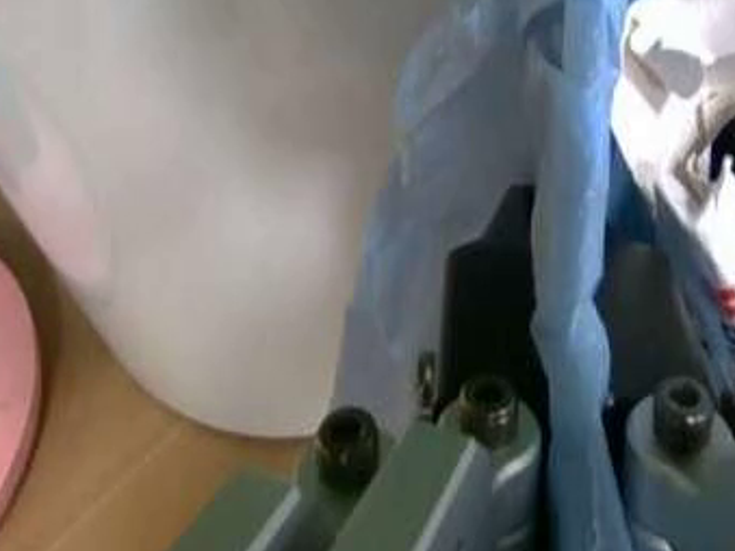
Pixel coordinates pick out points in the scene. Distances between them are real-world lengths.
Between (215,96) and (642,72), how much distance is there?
190 mm

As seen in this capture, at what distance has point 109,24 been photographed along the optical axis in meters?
0.25

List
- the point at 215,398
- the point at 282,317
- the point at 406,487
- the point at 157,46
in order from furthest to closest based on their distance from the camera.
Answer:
1. the point at 215,398
2. the point at 282,317
3. the point at 157,46
4. the point at 406,487

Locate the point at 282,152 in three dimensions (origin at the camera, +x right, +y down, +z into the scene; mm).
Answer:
(-33, -38, 297)

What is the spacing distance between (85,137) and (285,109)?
0.08 m

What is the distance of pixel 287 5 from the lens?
24.3 cm

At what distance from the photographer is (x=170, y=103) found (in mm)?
275

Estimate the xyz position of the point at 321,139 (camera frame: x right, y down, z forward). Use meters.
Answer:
(-0.018, -0.042, 0.293)

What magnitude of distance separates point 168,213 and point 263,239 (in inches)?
1.64

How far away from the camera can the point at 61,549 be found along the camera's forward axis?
48.6 centimetres

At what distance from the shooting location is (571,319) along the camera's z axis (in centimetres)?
9.5

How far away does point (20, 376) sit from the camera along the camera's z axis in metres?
0.50

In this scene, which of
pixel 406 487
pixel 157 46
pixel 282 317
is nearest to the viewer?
pixel 406 487

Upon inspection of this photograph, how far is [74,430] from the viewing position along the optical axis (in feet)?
1.69

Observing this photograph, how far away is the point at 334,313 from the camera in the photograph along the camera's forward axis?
0.40 m

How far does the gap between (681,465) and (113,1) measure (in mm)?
217

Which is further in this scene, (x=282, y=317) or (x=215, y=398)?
(x=215, y=398)

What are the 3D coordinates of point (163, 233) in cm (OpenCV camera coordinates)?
(-9.1, -1.5, 34.1)

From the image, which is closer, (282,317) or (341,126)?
(341,126)

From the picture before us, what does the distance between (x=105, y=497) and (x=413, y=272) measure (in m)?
0.41

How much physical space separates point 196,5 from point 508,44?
0.514 ft

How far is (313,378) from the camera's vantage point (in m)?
0.45
